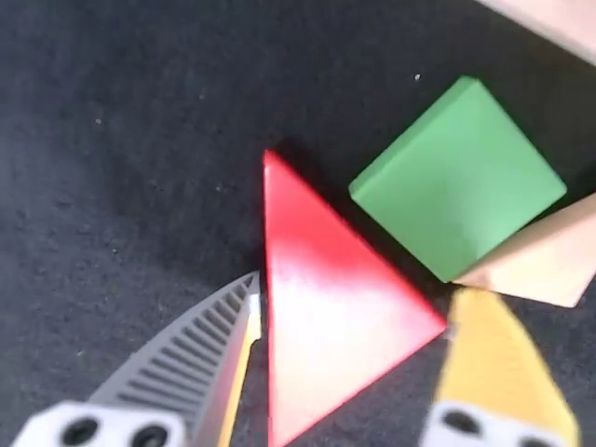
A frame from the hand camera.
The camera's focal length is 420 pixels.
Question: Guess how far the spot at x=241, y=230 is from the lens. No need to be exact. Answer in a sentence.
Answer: The estimated depth of the spot at x=241, y=230 from the camera is 109 mm.

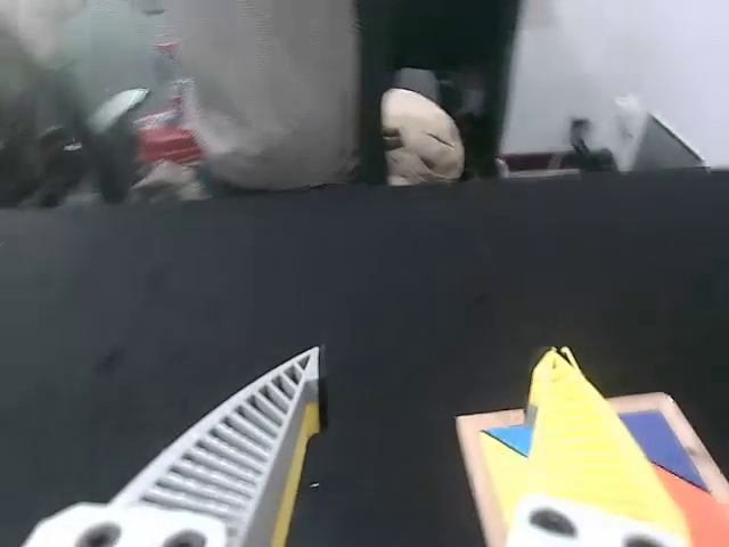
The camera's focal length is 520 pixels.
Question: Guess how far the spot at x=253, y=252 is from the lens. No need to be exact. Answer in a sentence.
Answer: The estimated depth of the spot at x=253, y=252 from the camera is 447 mm.

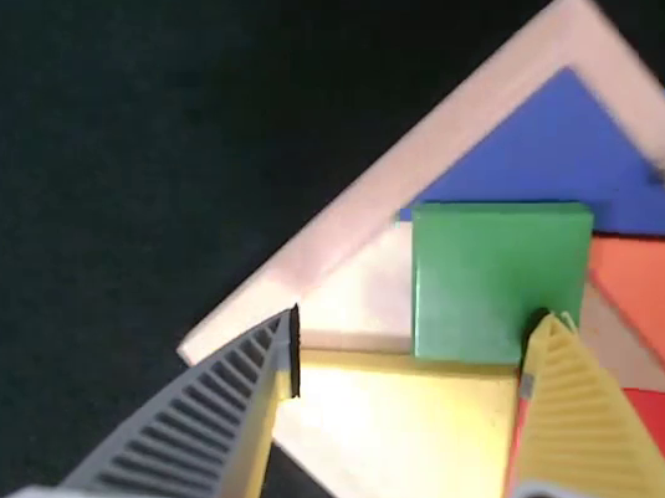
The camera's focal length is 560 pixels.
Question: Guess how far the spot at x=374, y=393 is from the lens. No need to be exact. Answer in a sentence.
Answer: The estimated depth of the spot at x=374, y=393 from the camera is 139 mm.

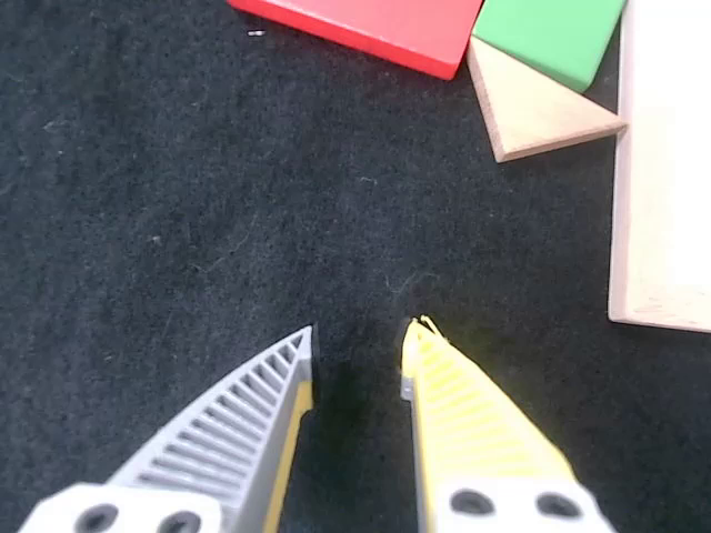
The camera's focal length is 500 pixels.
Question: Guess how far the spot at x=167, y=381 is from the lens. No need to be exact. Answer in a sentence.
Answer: The estimated depth of the spot at x=167, y=381 from the camera is 137 mm.

